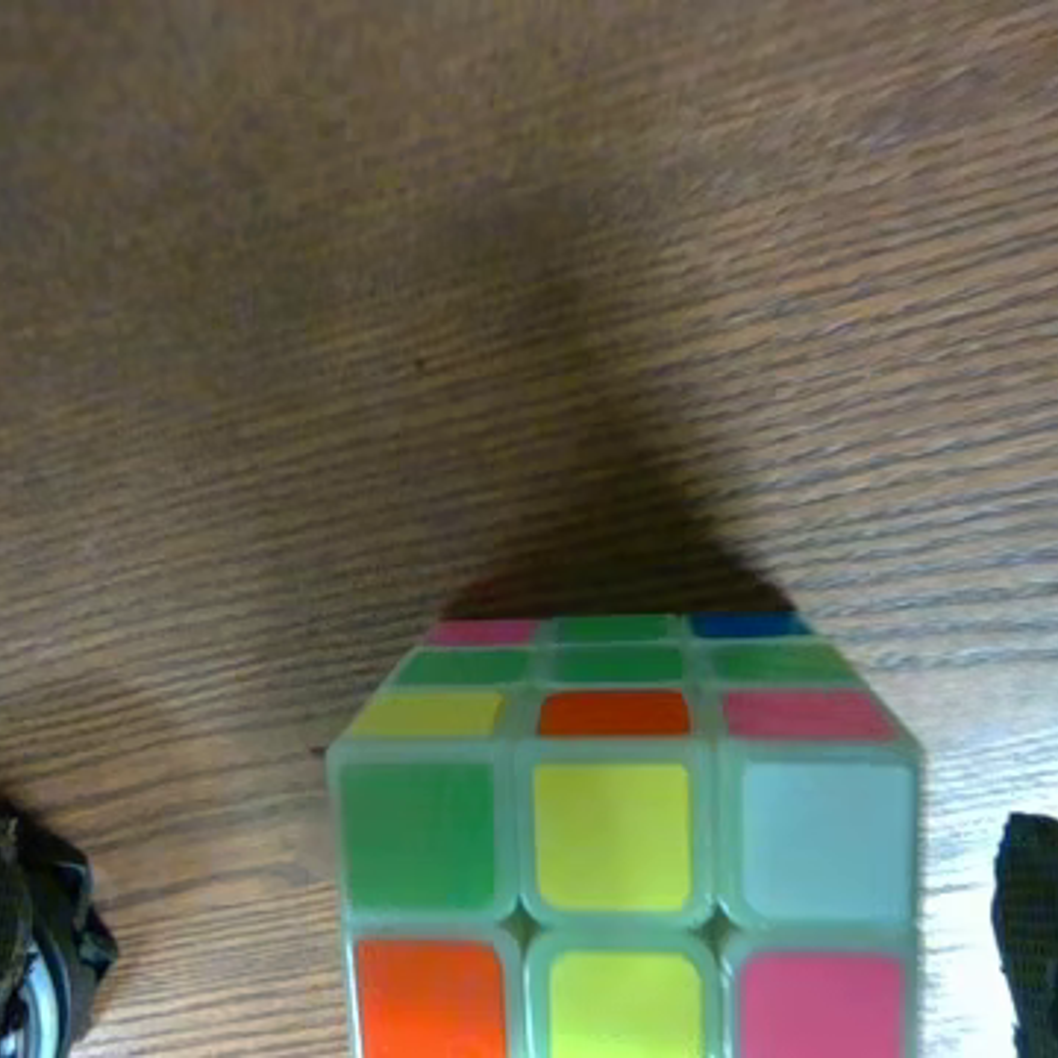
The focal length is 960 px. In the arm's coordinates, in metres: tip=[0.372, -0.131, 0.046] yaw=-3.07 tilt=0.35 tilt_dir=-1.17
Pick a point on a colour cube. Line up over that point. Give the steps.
Colour cube: pixel (627, 777)
Going straight down, the gripper lands at: (483, 875)
Gap right in the image ≈ 0.013 m
Gap up in the image ≈ 0.012 m
Image right, in the arm's axes = (cos(yaw), sin(yaw)) = (cos(-3.07), sin(-3.07)) = (-0.997, -0.072)
Image up, in the arm's axes = (-sin(yaw), cos(yaw)) = (0.072, -0.997)
Move = gap right * image right + gap up * image up = 0.013 * (-0.997, -0.072) + 0.012 * (0.072, -0.997) = (-0.012, -0.013) m
New position = tip + move = (0.372, -0.131) + (-0.012, -0.013) = (0.360, -0.144) m
Length of the move = sqrt((-0.012)^2 + (-0.013)^2) = 0.018 m
Lined up before moving (within 0.02 m)? 0.018 < 0.02, so yes
